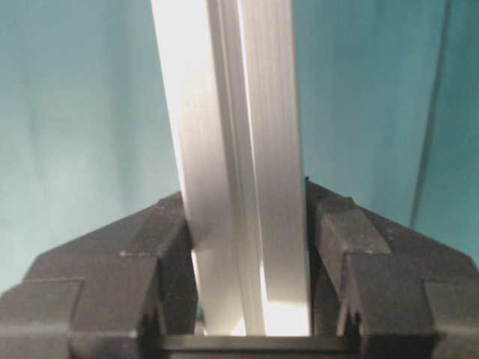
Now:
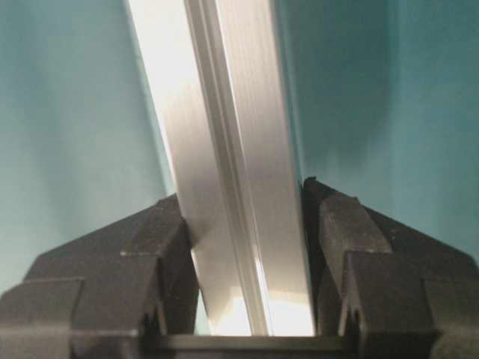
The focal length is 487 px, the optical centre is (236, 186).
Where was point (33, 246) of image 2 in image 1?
[93, 136]
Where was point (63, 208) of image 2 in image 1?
[119, 112]
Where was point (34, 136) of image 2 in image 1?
[112, 60]
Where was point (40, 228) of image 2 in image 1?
[101, 124]
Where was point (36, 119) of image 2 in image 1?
[116, 49]
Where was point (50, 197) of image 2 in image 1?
[112, 103]
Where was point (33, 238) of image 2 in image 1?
[94, 130]
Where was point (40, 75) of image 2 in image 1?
[125, 22]
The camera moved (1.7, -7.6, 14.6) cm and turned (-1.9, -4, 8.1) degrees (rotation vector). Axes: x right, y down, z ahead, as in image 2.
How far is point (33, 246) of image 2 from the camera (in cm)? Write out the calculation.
In image 1: (93, 136)
Lens distortion: small
With the camera's turn undone = (93, 136) rotated by (1.9, 4, -8.1) degrees = (122, 139)
Shift in y = 139 − 246 = -107 px
Pixels from centre = 139 − 186 = -47 px
Depth = (focal length × move down − pixels from centre × move ahead) ÷ shift = (487 × (-7.6) − (-47) × 14.6) ÷ (-107) = (-3701.2 − (-686.2)) ÷ (-107) = -3015 ÷ (-107) = 28.2 cm
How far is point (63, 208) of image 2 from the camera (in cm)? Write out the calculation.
In image 1: (119, 112)
Lens distortion: small
With the camera's turn undone = (119, 112) rotated by (1.9, 4, -8.1) degrees = (144, 111)
Shift in y = 111 − 208 = -97 px
Pixels from centre = 111 − 186 = -75 px
Depth = (focal length × move down − pixels from centre × move ahead) ÷ shift = (487 × (-7.6) − (-75) × 14.6) ÷ (-97) = (-3701.2 − (-1095)) ÷ (-97) = -2606.2 ÷ (-97) = 26.9 cm
